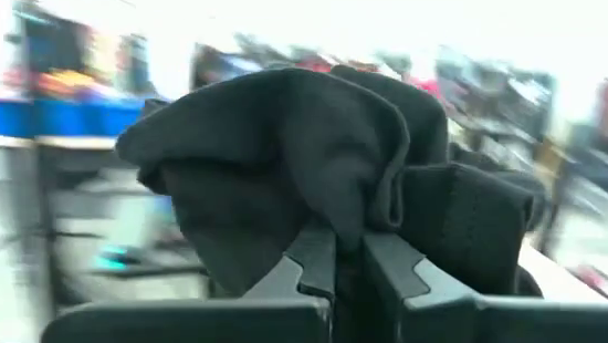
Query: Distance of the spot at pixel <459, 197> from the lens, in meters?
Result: 0.100 m
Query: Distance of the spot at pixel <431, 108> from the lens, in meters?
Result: 0.118 m
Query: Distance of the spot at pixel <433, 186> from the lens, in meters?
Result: 0.103 m
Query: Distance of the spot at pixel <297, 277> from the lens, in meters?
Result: 0.066 m
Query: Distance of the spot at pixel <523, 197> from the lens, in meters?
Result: 0.095 m
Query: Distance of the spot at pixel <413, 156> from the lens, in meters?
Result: 0.114 m
